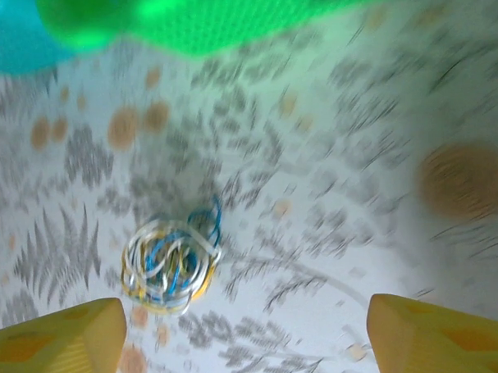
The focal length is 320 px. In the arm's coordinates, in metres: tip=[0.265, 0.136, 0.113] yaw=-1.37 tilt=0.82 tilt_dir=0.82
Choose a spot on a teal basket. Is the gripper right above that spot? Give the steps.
Teal basket: at (15, 43)
Spot straight below the gripper: (339, 283)
Offset right in the image ≈ -0.245 m
Offset up in the image ≈ 0.200 m
Image right, in the arm's axes = (cos(yaw), sin(yaw)) = (cos(-1.37), sin(-1.37)) = (0.199, -0.980)
Image up, in the arm's axes = (-sin(yaw), cos(yaw)) = (0.980, 0.199)
Move = offset right × image right + offset up × image up = -0.245 × (0.199, -0.980) + 0.200 × (0.980, 0.199) = (0.147, 0.280) m
Goal = tip + move = (0.265, 0.136) + (0.147, 0.280) = (0.412, 0.416) m
Length of the move = √(0.147² + 0.280²) = 0.316 m
Lined up (within 0.02 m)? 0.316 ≥ 0.02, so no
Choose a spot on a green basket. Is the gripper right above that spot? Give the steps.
Green basket: at (195, 24)
Spot straight below the gripper: (339, 283)
Offset right in the image ≈ -0.058 m
Offset up in the image ≈ 0.151 m
Image right, in the arm's axes = (cos(yaw), sin(yaw)) = (cos(-1.37), sin(-1.37)) = (0.199, -0.980)
Image up, in the arm's axes = (-sin(yaw), cos(yaw)) = (0.980, 0.199)
Move = offset right × image right + offset up × image up = -0.058 × (0.199, -0.980) + 0.151 × (0.980, 0.199) = (0.136, 0.087) m
Goal = tip + move = (0.265, 0.136) + (0.136, 0.087) = (0.401, 0.223) m
Length of the move = √(0.136² + 0.087²) = 0.161 m
Lined up (within 0.02 m)? 0.161 ≥ 0.02, so no
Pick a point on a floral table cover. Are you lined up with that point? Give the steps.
Floral table cover: at (308, 125)
Spot straight below the gripper: (339, 283)
Offset right in the image ≈ -0.011 m
Offset up in the image ≈ 0.094 m
Image right, in the arm's axes = (cos(yaw), sin(yaw)) = (cos(-1.37), sin(-1.37)) = (0.199, -0.980)
Image up, in the arm's axes = (-sin(yaw), cos(yaw)) = (0.980, 0.199)
Move = offset right × image right + offset up × image up = -0.011 × (0.199, -0.980) + 0.094 × (0.980, 0.199) = (0.090, 0.029) m
Goal = tip + move = (0.265, 0.136) + (0.090, 0.029) = (0.355, 0.165) m
Length of the move = √(0.090² + 0.029²) = 0.095 m
Lined up (within 0.02 m)? 0.095 ≥ 0.02, so no
